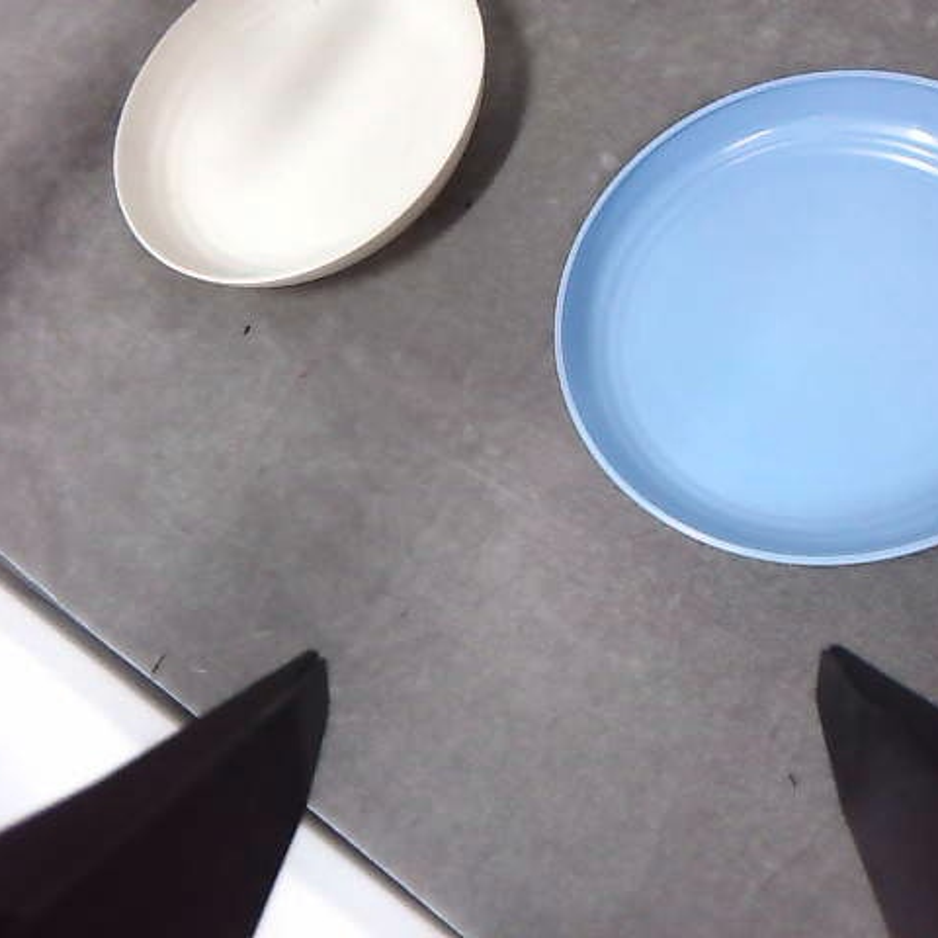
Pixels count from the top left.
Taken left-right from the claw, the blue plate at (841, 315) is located 10.4 centimeters right.
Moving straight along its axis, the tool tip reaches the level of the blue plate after 23.8 centimeters.
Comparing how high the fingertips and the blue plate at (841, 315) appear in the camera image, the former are lower.
